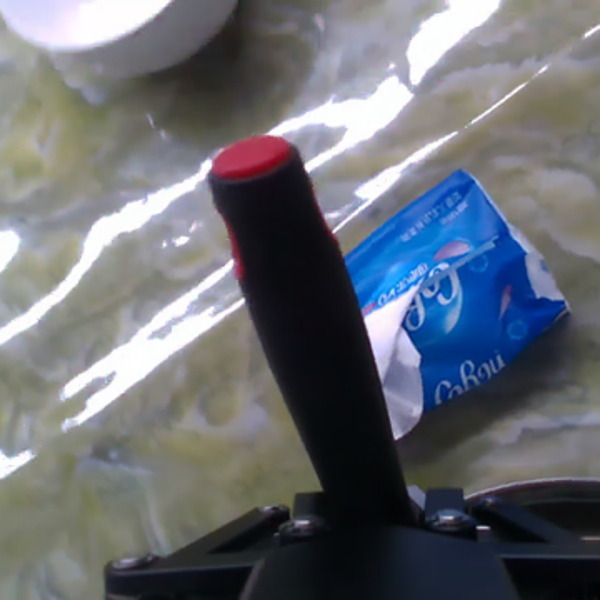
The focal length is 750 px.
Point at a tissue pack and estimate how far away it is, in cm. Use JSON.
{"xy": [460, 299], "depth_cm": 39.3}
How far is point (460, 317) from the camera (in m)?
0.394
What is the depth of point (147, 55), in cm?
50.7
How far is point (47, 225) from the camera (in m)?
0.544
